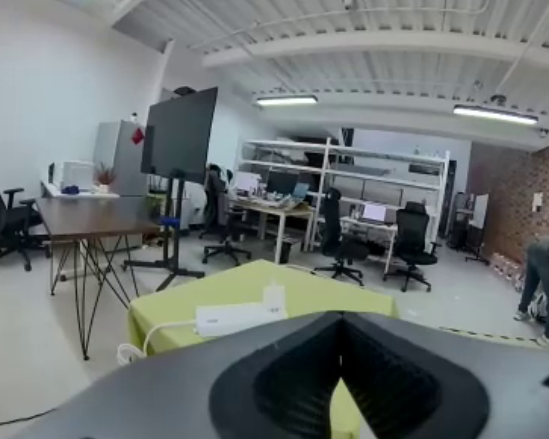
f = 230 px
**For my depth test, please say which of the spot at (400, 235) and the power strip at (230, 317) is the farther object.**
The spot at (400, 235) is farther.

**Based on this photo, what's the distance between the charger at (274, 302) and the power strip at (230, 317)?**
I'd say 12.7 centimetres.

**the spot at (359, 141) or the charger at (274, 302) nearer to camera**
The charger at (274, 302), it seems.

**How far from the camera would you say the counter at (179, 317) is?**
I'd say 54.4 centimetres.

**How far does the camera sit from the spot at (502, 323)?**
Roughly 149.7 centimetres.

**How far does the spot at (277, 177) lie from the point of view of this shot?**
Around 369.6 centimetres.

